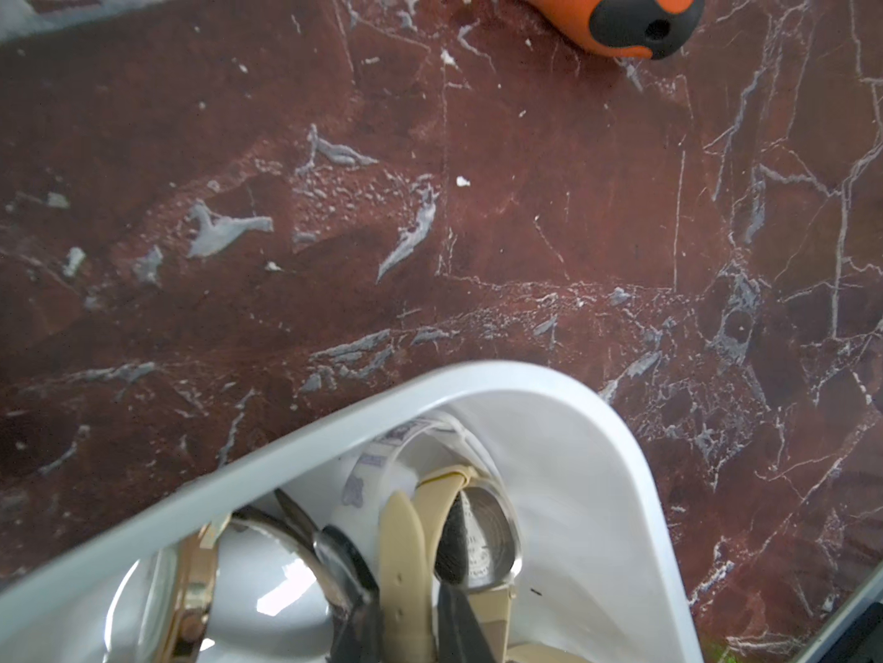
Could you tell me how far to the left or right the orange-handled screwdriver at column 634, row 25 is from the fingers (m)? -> 0.08 m right
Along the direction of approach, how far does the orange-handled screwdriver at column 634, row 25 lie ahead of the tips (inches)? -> Approx. 5 in
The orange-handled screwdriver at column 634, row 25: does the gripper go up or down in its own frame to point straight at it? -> Up
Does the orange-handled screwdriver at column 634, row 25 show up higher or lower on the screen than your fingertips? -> Higher
